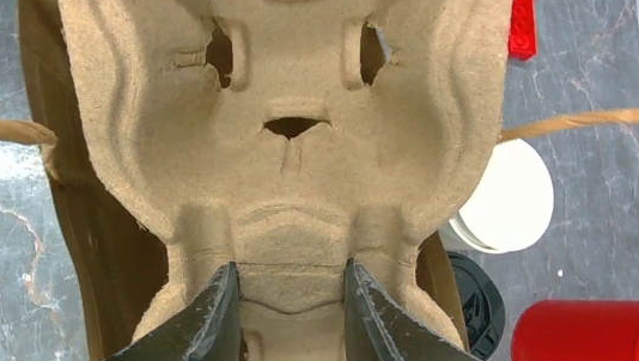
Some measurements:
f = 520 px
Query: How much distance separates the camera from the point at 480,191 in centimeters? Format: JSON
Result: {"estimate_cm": 37.8}
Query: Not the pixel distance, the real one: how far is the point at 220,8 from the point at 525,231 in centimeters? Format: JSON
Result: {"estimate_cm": 30.7}
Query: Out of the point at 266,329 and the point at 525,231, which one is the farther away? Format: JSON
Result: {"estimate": "point at 525,231"}
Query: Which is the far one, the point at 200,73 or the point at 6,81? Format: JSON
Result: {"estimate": "point at 6,81"}
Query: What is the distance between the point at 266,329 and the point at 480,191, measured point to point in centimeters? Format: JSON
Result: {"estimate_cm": 26.6}
